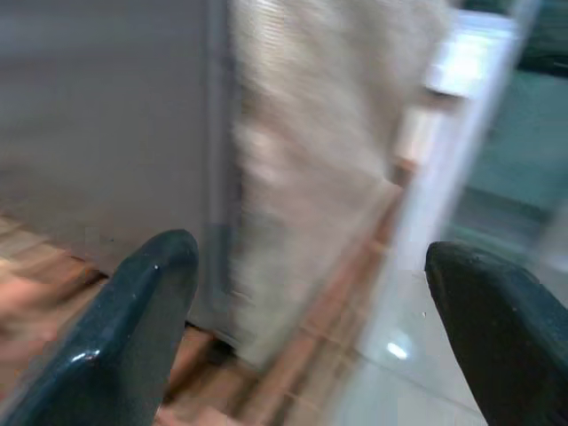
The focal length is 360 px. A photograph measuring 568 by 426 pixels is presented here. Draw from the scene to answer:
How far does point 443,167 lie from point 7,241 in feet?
1.99

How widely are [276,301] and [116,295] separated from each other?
212 mm

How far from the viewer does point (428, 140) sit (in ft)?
2.01

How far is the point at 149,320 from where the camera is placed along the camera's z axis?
67 millimetres

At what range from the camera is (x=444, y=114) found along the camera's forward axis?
1.914ft

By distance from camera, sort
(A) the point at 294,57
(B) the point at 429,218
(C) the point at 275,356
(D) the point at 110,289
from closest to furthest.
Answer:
(D) the point at 110,289
(A) the point at 294,57
(C) the point at 275,356
(B) the point at 429,218

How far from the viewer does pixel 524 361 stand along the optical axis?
0.06 m

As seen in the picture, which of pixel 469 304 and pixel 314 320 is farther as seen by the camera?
pixel 314 320

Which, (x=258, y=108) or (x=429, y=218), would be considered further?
(x=429, y=218)

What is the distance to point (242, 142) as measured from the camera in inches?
7.17

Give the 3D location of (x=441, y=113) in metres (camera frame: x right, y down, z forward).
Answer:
(0.252, -0.164, 0.585)

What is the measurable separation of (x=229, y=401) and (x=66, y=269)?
18.5 cm

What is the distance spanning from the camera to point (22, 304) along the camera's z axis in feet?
0.92

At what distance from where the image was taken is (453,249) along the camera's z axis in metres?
0.09

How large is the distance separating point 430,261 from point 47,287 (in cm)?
30.8

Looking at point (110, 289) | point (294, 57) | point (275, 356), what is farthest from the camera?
point (275, 356)

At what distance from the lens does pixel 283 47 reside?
0.545 ft

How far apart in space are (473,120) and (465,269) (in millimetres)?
574

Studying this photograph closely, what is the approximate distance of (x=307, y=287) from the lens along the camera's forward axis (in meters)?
0.32

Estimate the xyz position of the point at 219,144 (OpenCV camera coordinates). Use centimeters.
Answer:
(-3.6, -3.7, 19.4)

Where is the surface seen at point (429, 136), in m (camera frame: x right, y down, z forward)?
(0.242, -0.131, 0.607)

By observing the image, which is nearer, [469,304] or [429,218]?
[469,304]

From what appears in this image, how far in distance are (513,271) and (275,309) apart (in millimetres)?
216
